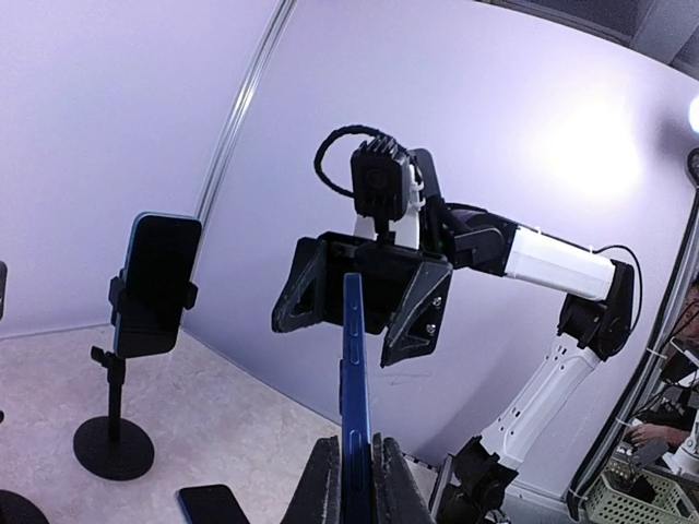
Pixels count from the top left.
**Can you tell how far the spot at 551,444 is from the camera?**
about 0.637 meters

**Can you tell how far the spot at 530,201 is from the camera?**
about 0.660 meters

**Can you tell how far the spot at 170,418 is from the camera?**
about 0.525 meters

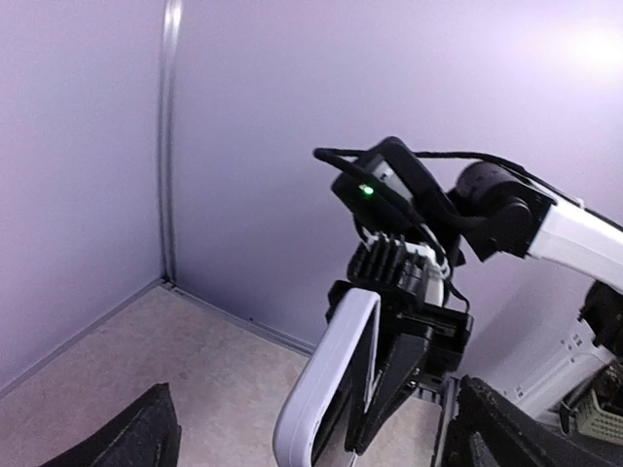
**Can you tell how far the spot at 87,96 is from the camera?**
about 0.489 meters

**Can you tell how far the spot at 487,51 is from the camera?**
about 0.416 meters

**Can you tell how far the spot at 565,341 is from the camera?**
about 0.333 meters

